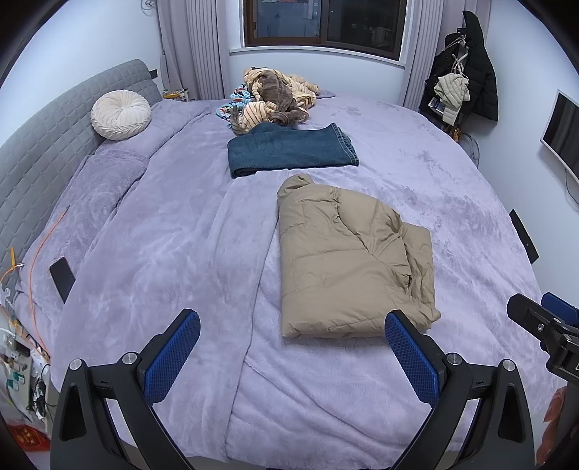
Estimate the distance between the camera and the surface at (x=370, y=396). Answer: 297 mm.
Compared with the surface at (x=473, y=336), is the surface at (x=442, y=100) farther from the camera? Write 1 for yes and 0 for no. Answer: 1
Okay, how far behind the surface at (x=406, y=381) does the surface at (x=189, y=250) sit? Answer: 159 mm.
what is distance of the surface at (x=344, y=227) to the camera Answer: 398 mm.
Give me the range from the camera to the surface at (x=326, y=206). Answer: 424 mm.
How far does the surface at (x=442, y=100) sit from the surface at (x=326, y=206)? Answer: 1711 mm.
